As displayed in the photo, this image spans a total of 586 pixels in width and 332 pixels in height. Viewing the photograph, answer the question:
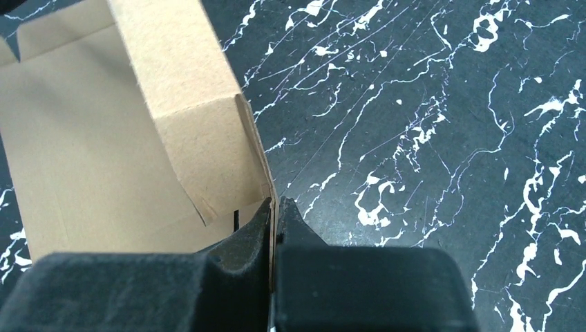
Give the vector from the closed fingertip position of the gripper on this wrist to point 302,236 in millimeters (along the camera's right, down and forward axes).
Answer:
(11, 3, -58)

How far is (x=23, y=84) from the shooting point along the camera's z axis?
10.19 inches

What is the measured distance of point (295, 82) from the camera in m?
0.261

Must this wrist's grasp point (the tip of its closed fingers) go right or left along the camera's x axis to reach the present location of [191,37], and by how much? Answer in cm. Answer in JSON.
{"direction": "left", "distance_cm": 3.0}

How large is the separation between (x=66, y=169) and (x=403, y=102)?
0.935 feet

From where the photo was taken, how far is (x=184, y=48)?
107 mm

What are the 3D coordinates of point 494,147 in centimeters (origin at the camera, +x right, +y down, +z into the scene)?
(16.5, -1.8, 24.4)

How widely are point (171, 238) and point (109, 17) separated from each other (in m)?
0.211

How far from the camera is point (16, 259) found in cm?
22.5

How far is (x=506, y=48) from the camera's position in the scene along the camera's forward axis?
268 mm

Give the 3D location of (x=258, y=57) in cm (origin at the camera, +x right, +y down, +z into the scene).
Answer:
(-3.2, -10.0, 26.8)

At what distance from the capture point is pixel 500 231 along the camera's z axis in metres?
0.226

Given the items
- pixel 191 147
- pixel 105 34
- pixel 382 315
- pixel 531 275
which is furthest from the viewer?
pixel 105 34

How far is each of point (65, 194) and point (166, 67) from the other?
20.0cm

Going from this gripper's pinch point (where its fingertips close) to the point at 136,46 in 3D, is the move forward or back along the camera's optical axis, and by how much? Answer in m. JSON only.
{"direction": "back", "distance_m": 0.043}

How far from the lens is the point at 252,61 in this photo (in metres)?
0.268

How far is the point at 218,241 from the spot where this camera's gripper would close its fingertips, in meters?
0.099

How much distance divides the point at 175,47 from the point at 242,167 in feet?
0.166

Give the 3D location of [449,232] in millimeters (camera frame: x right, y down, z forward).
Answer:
(119, 48, 226)

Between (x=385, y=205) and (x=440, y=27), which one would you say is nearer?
(x=385, y=205)

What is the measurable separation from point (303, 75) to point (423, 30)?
0.120m

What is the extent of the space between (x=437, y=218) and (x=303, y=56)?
6.96 inches

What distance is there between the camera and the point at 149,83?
0.333 feet

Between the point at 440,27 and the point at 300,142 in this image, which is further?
the point at 440,27

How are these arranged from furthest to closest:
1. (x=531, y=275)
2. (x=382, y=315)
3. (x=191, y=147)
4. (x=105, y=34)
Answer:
(x=105, y=34), (x=531, y=275), (x=191, y=147), (x=382, y=315)

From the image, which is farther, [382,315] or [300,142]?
[300,142]

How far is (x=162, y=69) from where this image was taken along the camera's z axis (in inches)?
4.08
